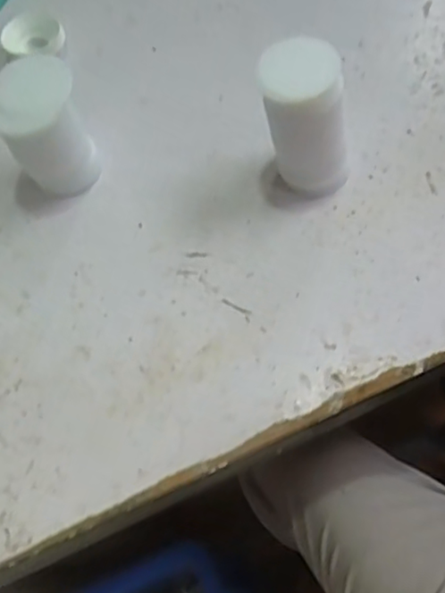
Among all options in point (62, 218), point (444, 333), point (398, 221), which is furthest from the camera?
point (62, 218)

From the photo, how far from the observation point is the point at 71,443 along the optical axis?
0.46m

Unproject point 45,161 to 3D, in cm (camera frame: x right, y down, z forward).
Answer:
(-14.0, -10.9, 52.1)

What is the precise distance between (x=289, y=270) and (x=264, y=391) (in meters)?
0.10

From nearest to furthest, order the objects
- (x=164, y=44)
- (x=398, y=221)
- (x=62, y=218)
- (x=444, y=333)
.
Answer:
(x=444, y=333), (x=398, y=221), (x=62, y=218), (x=164, y=44)

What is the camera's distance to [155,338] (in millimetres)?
482

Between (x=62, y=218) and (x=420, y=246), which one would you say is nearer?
(x=420, y=246)

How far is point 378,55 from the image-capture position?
0.57 meters

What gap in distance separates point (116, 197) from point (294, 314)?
0.621 feet

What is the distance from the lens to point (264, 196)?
522 millimetres

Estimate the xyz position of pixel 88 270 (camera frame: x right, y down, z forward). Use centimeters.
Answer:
(-10.7, -2.1, 52.1)

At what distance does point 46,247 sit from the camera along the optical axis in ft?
1.76

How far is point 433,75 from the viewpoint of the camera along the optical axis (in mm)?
548

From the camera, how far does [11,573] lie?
438mm

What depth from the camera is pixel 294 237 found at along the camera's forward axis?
0.50 meters

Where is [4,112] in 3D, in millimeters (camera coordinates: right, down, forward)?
(-160, -137, 485)

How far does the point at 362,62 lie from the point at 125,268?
293mm

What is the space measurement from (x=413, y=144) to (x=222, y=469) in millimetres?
315

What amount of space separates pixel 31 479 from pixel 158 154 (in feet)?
0.93

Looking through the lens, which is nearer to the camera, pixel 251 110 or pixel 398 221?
pixel 398 221

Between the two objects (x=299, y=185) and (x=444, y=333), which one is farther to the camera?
(x=299, y=185)

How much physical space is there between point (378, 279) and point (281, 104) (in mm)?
151

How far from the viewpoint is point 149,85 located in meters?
0.60
